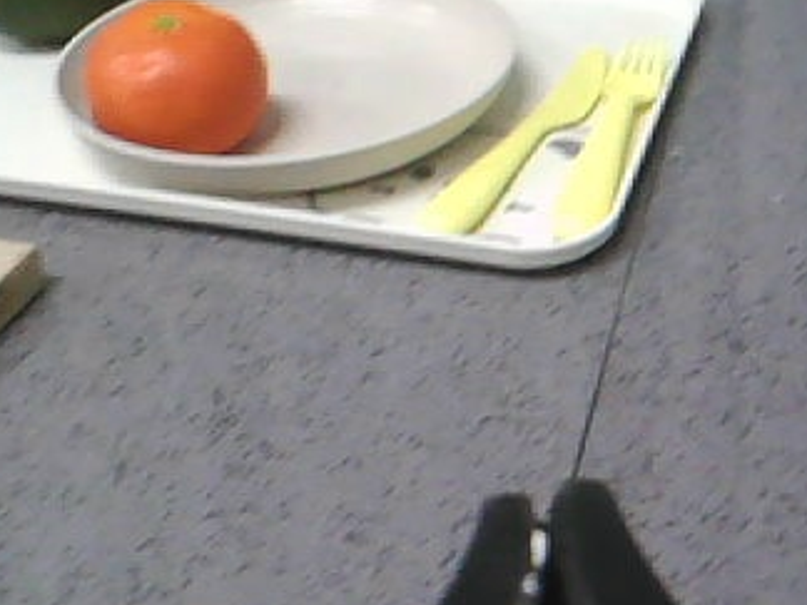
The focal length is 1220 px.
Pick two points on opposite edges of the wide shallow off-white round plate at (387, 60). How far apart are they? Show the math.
Actual span ≈ 19.1 cm
Edge pixels: (69, 113), (514, 39)
Span in the image = √((514 - 69)² + (113 - 39)²) = 451 px
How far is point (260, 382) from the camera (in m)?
0.399
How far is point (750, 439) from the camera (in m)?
0.374
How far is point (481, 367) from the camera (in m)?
0.404
